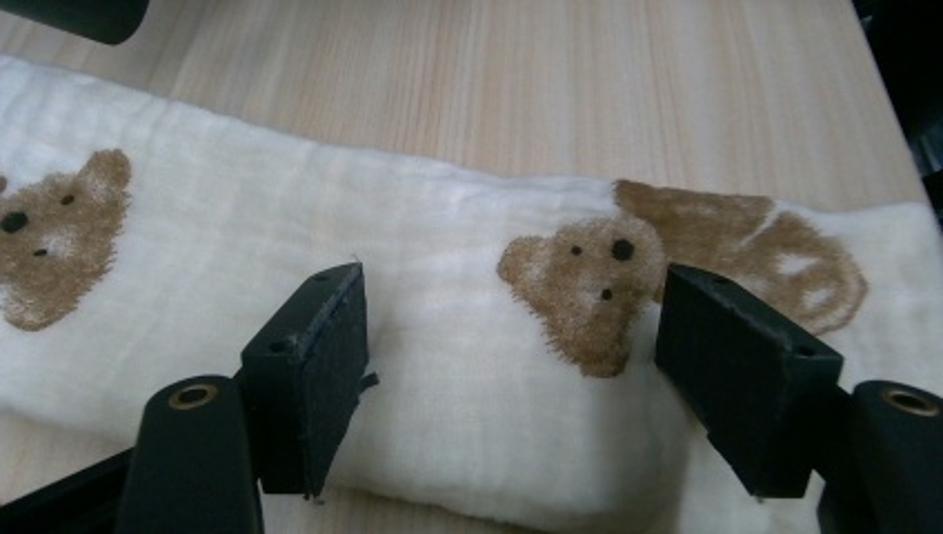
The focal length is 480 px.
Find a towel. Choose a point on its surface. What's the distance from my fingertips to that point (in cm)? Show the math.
Where the fingertips would meet: pixel (512, 299), depth ≈ 11.4 cm
Towel: pixel (179, 210), depth ≈ 12.2 cm
Ahead = object depth - fingertip depth = 12.2 - 11.4 = 0.8 cm
Right of the fingertips ≈ -8.4 cm
Down from the fingertips ≈ -2.2 cm
Straight-line distance = sqrt(ahead^2 + right^2 + down^2) = sqrt(0.8^2 + (-8.4)^2 + (-2.2)^2) = 8.7 cm
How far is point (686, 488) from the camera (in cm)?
10.4
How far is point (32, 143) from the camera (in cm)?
12.7
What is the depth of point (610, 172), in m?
0.136
